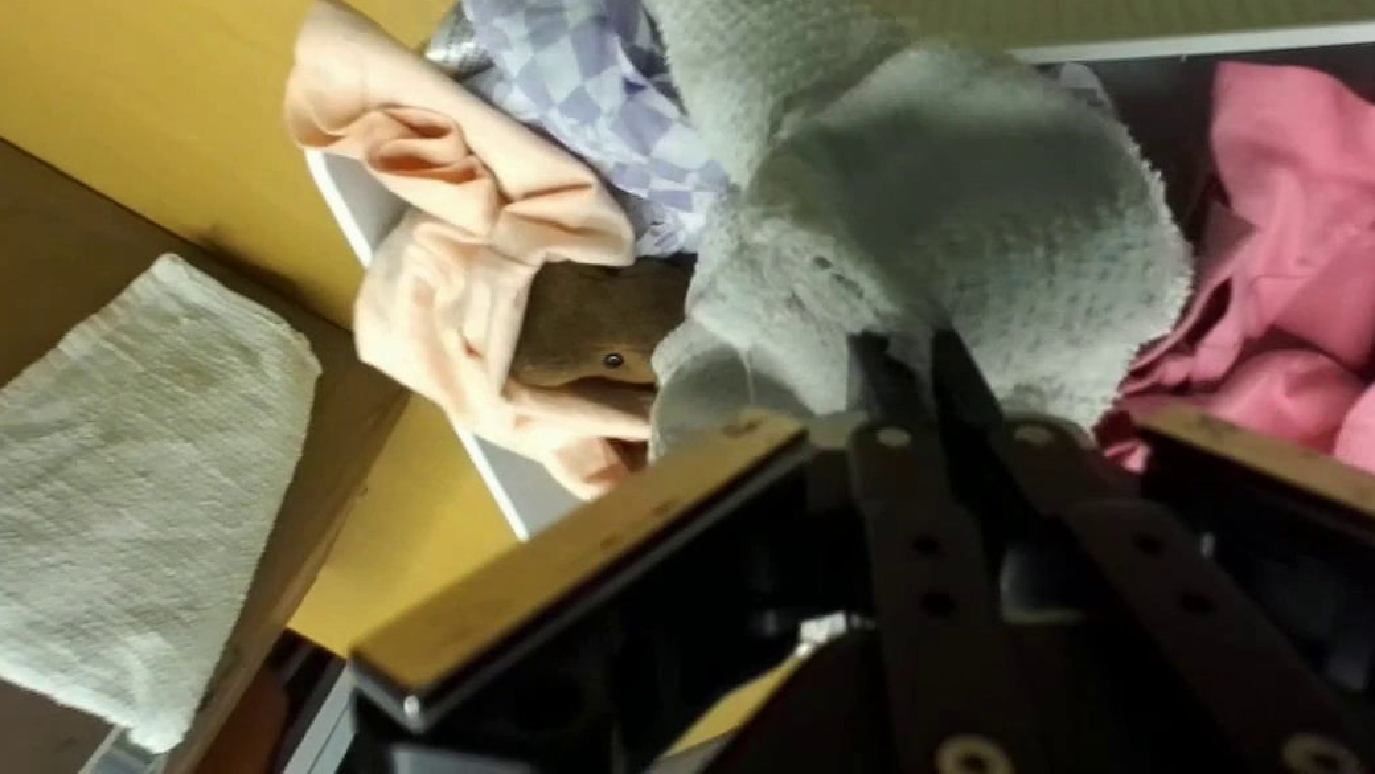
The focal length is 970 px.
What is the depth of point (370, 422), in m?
0.641
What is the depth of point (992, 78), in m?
0.178
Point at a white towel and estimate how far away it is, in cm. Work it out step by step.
Pixel: (93, 498)
Endpoints: (5, 678), (197, 270)
Size in the image = √((197 - 5)² + (678 - 270)²) = 451 px
Actual size ≈ 24.8 cm
Distance = focal length × actual size / size in the image = 970 × 24.8 / 451 = 53.3 cm
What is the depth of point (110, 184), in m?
0.639
